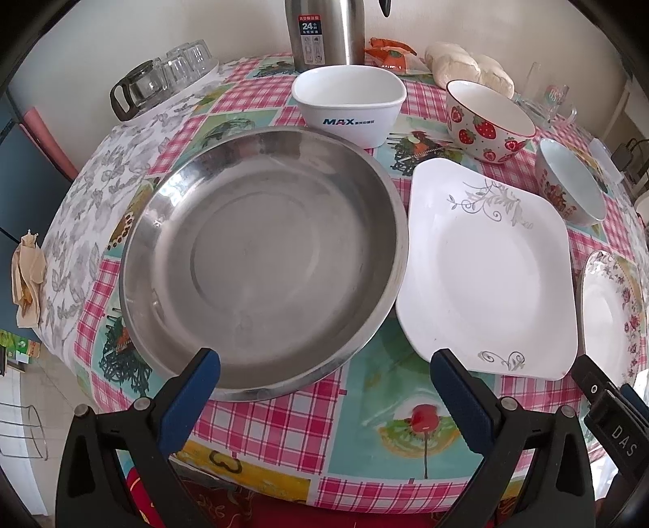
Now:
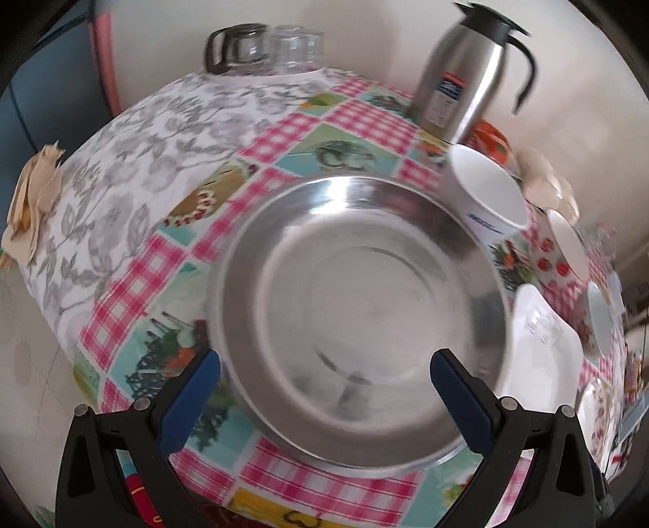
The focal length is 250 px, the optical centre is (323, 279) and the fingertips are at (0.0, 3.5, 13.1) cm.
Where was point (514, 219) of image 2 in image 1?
[382, 100]
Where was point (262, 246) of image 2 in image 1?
[153, 236]
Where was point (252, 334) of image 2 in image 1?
[157, 305]
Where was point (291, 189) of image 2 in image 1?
[162, 185]
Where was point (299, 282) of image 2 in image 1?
[186, 251]
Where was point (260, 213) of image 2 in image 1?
[144, 212]
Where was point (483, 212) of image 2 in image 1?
[336, 111]
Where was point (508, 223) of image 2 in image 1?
[373, 107]
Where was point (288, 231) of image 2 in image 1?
[172, 217]
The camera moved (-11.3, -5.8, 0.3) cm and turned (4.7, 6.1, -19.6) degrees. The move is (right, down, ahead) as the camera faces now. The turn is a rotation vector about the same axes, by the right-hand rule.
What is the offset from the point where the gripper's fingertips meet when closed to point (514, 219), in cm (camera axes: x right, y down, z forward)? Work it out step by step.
Match in image 1: (382, 100)
Lens distortion: too large to triangulate
Estimated depth ~ 20.6 cm
Right of the camera ~ 20.8 cm
Down from the camera ~ -6.6 cm
Offset = (right, down, depth) - fingertips = (20.8, -6.6, 20.6) - (0.0, 3.5, 13.1) = (20.8, -10.1, 7.5) cm
Is that point where the fingertips would close? no
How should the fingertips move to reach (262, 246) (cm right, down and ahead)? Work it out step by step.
Match in image 1: (153, 236)
Lens distortion: too large to triangulate
Estimated depth ~ 18.1 cm
Right of the camera ~ -4.6 cm
Down from the camera ~ -2.5 cm
Offset = (right, down, depth) - fingertips = (-4.6, -2.5, 18.1) - (0.0, 3.5, 13.1) = (-4.6, -6.0, 5.0) cm
Is that point where the fingertips would close? no
